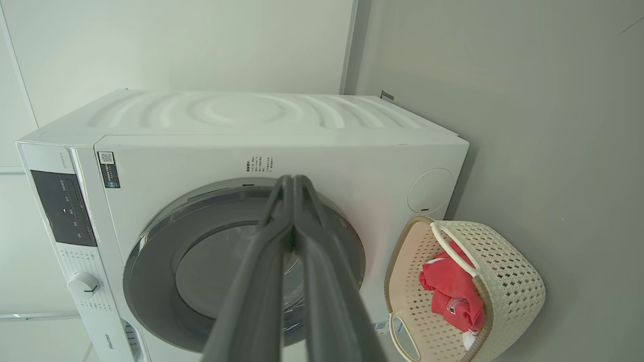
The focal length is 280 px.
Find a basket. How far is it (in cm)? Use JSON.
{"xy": [505, 278], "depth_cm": 35.9}
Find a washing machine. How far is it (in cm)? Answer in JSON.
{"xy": [154, 168], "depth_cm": 41.0}
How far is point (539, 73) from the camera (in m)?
0.408
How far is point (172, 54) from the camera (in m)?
0.869
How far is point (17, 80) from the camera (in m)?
0.824
